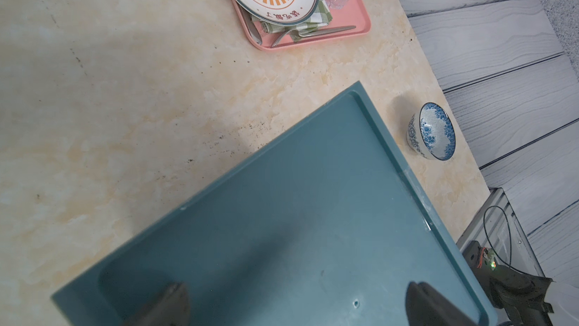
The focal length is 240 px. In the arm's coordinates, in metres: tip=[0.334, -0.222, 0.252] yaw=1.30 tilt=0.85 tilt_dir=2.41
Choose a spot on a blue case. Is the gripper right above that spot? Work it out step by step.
Blue case: at (297, 249)
Where the gripper would land: (269, 277)
Error right in the image ≈ 0.015 m
Error up in the image ≈ 0.012 m
Image right, in the arm's axes = (cos(yaw), sin(yaw)) = (cos(1.30), sin(1.30)) = (0.267, 0.964)
Image up, in the arm's axes = (-sin(yaw), cos(yaw)) = (-0.964, 0.267)
Move = error right × image right + error up × image up = 0.015 × (0.267, 0.964) + 0.012 × (-0.964, 0.267) = (-0.008, 0.018) m
Target = tip + move = (0.334, -0.222) + (-0.008, 0.018) = (0.326, -0.204) m
Length of the move = √((-0.008)² + 0.018²) = 0.01970 m
Lined up (within 0.02 m)? 0.01970 < 0.02, so yes
